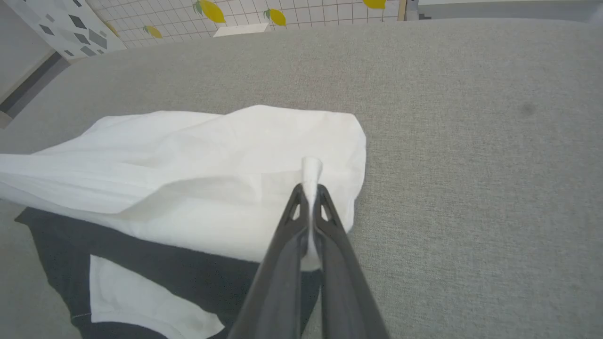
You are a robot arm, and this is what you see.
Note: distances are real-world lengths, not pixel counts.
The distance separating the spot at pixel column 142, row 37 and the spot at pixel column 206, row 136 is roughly 1.21 m.
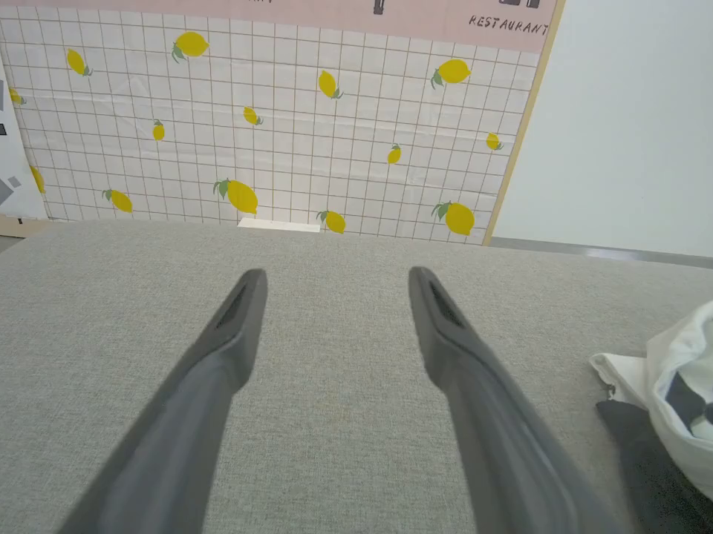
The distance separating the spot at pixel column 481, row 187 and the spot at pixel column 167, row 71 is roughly 0.83 m.
